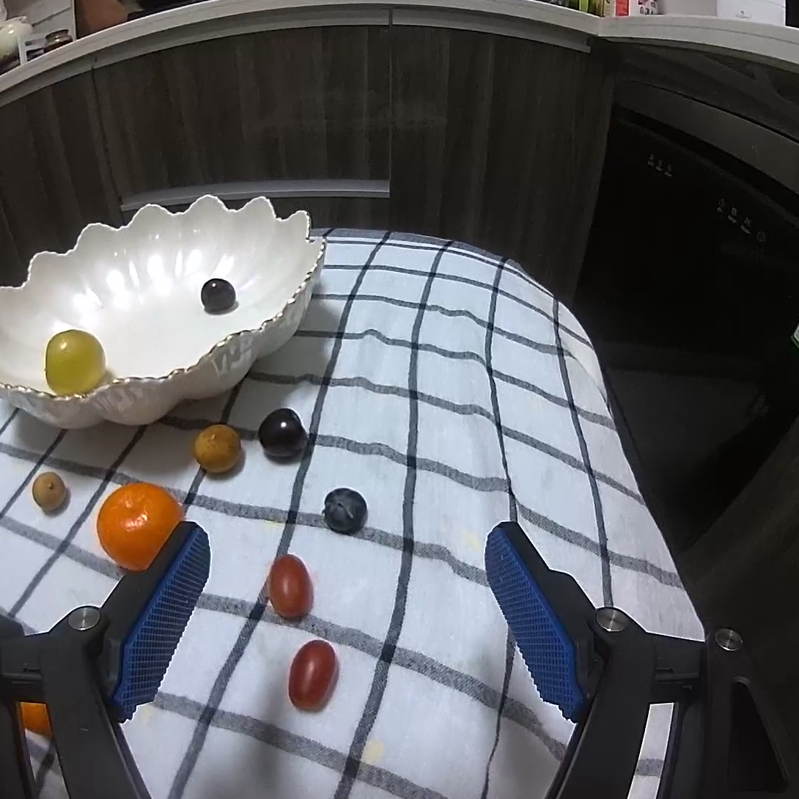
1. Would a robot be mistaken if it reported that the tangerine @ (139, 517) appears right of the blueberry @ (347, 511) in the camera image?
yes
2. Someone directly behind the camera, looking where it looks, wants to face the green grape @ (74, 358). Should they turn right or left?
left
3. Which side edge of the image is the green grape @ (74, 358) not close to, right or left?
right
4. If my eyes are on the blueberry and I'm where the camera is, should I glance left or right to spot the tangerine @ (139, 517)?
left
